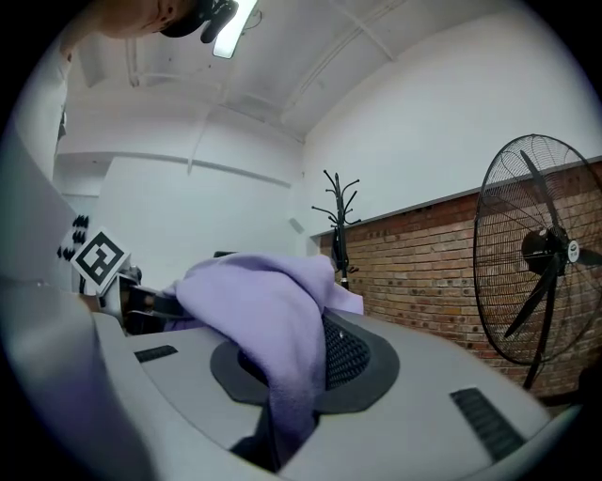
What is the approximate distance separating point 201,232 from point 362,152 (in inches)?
67.01

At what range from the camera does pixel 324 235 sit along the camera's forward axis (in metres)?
1.715

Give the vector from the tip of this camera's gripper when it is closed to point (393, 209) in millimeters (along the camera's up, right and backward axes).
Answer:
(265, 633, -783)

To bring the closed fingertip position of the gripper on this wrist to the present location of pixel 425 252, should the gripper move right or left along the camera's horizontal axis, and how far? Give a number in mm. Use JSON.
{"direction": "right", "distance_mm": 831}

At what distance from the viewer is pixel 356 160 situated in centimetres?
118.2

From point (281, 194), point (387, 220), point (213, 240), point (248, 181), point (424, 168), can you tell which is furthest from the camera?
point (281, 194)

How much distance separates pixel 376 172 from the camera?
1009 mm

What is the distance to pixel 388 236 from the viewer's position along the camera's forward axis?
103.8 centimetres

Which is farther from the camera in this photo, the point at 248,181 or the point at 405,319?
the point at 248,181

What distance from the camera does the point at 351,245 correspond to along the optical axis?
136.0cm

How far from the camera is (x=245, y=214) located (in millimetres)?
1485

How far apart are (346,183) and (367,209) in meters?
0.374

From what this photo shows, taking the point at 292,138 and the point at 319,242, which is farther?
the point at 292,138

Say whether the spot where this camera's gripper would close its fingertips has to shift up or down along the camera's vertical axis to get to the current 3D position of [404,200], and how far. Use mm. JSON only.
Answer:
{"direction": "up", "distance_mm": 313}

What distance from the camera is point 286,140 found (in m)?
1.905

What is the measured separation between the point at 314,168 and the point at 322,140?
0.413 m

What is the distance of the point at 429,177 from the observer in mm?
675

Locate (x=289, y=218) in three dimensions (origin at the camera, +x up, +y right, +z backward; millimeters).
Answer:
(261, -188, -1754)

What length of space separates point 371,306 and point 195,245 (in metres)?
1.702

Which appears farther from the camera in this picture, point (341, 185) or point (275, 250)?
point (275, 250)

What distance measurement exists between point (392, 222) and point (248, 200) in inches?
57.53

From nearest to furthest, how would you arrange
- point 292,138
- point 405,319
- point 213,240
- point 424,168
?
1. point 424,168
2. point 405,319
3. point 213,240
4. point 292,138

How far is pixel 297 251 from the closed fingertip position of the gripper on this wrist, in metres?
1.675

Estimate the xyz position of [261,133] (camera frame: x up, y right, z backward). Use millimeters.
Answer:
(1489, -597, -1689)

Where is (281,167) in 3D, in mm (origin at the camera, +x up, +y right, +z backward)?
(973, -306, -1794)

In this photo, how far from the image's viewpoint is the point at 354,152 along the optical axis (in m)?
1.211

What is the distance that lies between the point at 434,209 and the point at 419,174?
26.0 centimetres
